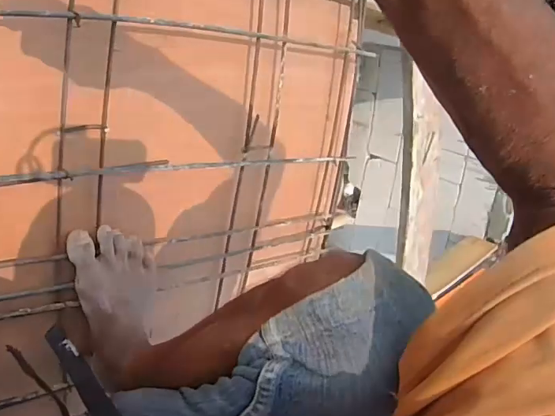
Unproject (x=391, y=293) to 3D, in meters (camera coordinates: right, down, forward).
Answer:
(0.068, 0.048, 0.271)

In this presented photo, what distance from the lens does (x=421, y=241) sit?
1.185 m

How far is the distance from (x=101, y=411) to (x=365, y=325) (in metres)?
0.276

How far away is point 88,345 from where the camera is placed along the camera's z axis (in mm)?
544

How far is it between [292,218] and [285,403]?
1.680 feet

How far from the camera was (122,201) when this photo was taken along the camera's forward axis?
0.518m

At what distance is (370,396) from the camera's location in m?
0.240

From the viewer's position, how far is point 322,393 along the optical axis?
24.8 centimetres

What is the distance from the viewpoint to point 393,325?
0.257 m

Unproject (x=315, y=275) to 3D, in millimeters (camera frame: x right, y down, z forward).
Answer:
(24, 41, 295)

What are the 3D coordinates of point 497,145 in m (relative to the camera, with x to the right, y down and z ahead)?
(0.107, -0.026, 0.211)

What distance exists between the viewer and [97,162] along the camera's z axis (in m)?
0.473

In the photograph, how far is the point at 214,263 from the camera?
0.677 meters

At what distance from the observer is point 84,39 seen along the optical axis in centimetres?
40.7
